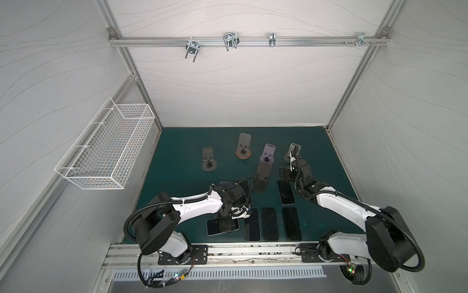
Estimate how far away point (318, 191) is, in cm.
61.9
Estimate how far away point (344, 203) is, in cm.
53.3
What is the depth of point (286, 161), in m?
1.071
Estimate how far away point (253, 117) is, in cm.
122.1
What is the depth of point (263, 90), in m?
1.061
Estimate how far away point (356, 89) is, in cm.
102.4
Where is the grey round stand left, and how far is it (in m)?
(209, 165), 1.059 m
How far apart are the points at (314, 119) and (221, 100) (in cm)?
65.6
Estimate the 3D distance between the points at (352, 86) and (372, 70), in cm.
12.1
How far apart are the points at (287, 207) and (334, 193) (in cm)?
35.6
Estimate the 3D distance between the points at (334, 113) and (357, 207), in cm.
83.7
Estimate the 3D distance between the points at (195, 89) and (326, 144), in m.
0.894
